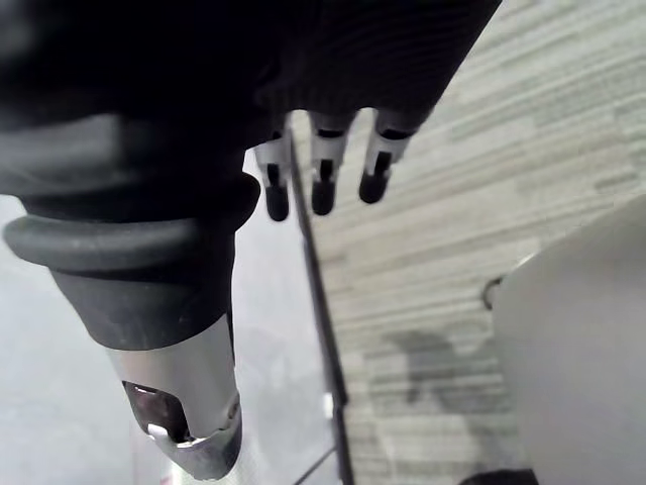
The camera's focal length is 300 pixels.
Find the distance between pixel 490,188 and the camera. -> Approximately 0.504m
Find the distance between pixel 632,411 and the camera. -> Approximately 0.129m
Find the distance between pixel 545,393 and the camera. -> Approximately 0.172m
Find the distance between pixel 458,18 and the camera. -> Approximately 0.055m
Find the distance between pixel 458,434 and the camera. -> Approximately 0.487m
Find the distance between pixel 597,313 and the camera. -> Approximately 0.146m
